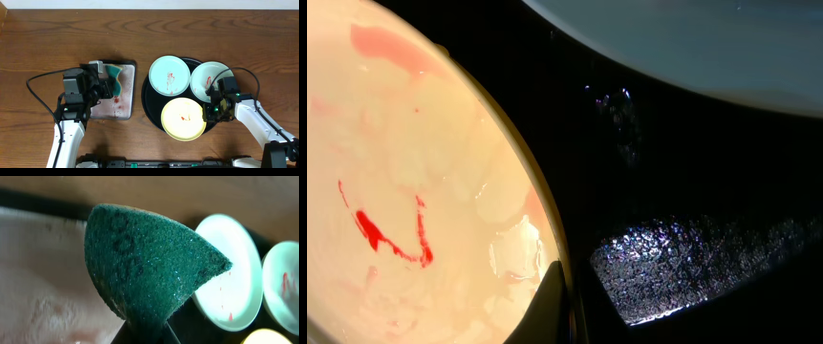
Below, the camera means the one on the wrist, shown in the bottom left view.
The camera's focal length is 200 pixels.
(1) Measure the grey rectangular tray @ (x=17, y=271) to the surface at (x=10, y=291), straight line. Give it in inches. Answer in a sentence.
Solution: Going straight from the grey rectangular tray @ (x=17, y=271) to the surface at (x=10, y=291) covers 0.8 inches.
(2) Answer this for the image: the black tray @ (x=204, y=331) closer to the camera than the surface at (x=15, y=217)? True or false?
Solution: false
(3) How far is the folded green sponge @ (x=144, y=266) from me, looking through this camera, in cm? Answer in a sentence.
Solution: The folded green sponge @ (x=144, y=266) is at a depth of 8.1 centimeters.
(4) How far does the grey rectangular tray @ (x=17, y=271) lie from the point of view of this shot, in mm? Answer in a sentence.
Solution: From where the picture was taken, the grey rectangular tray @ (x=17, y=271) is about 200 millimeters away.
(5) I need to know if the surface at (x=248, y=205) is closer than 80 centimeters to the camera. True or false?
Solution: true
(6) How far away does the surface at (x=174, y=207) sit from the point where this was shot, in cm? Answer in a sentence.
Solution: The surface at (x=174, y=207) is at a depth of 35.1 centimeters.
